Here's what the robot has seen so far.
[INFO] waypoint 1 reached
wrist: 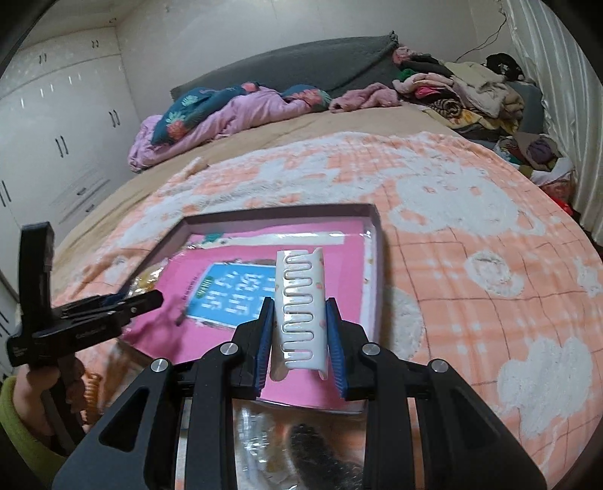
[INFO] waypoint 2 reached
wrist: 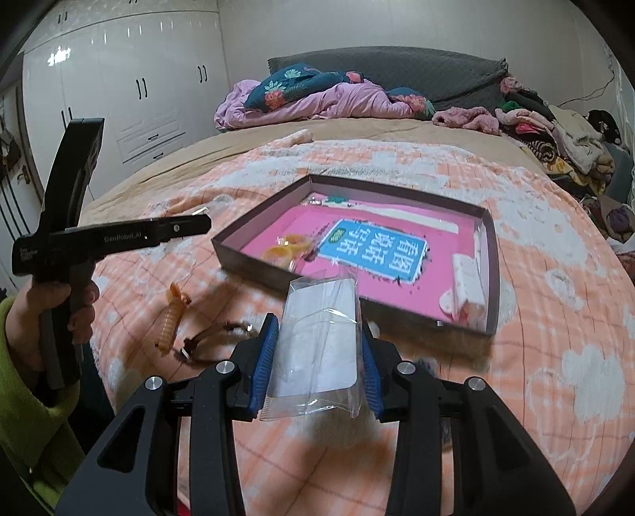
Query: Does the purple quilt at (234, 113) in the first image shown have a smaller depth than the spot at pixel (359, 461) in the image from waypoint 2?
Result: No
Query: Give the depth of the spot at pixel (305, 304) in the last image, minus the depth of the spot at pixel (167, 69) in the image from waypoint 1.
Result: -59.6 inches
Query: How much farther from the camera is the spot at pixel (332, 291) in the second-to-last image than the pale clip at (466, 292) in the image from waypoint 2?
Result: 2.0 inches
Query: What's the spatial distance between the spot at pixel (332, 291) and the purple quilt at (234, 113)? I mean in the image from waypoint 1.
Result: About 55.7 inches
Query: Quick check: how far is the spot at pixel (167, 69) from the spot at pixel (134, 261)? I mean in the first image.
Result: About 102.6 inches
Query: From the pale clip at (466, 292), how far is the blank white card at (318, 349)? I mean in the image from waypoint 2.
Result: About 5.8 inches
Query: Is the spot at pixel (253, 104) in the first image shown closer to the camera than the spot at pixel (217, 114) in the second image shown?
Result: Yes
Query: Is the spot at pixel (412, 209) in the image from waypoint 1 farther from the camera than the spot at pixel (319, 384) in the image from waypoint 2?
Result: Yes
